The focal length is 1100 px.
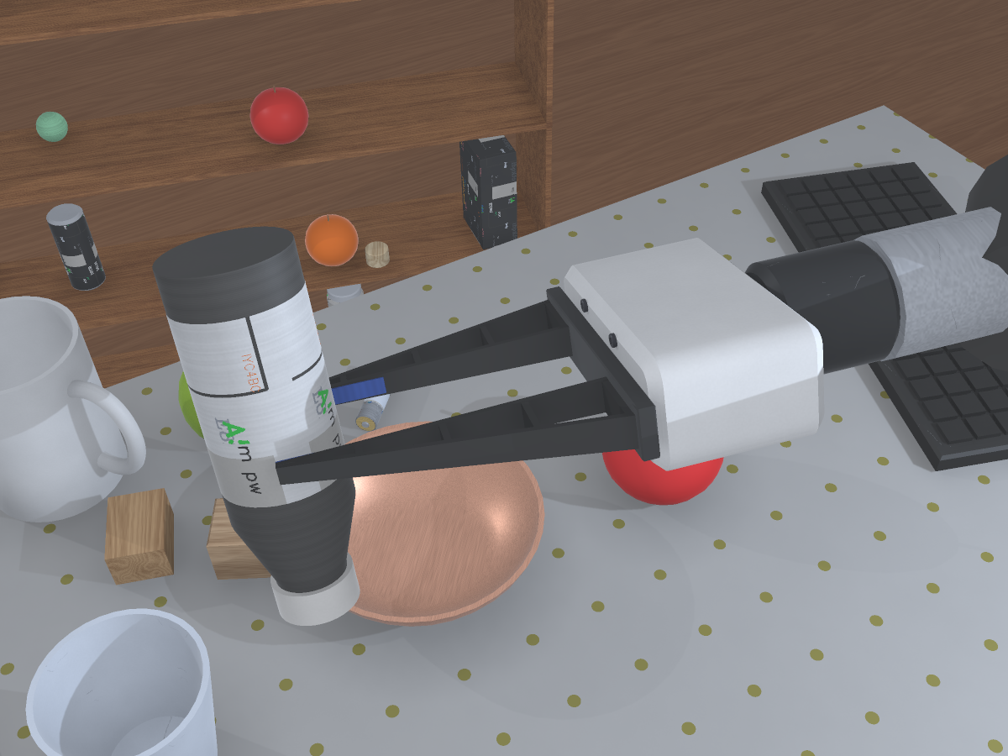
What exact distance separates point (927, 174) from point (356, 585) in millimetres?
690

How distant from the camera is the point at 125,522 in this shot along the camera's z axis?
0.630m

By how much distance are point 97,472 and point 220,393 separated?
0.360 m

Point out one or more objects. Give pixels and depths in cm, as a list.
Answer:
- bowl (441, 538): 64.3 cm
- bottle (264, 408): 34.3 cm

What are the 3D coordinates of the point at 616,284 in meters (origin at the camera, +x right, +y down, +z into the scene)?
(0.041, -0.034, 0.396)

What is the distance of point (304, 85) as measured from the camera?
2.629 m

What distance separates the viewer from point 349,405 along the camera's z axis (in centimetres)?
72.7

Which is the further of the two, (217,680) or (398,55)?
(398,55)

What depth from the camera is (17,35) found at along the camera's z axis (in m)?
1.347

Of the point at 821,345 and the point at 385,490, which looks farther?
the point at 385,490

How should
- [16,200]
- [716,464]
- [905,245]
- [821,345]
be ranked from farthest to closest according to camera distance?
[16,200] → [716,464] → [905,245] → [821,345]

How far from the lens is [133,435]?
0.623 metres

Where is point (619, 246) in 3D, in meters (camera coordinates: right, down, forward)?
(0.089, -0.101, 0.843)

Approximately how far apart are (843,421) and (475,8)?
2.421 metres

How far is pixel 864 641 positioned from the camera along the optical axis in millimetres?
594

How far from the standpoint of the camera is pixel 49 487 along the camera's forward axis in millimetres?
643

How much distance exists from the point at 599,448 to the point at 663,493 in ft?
0.972

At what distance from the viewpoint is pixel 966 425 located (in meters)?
0.686
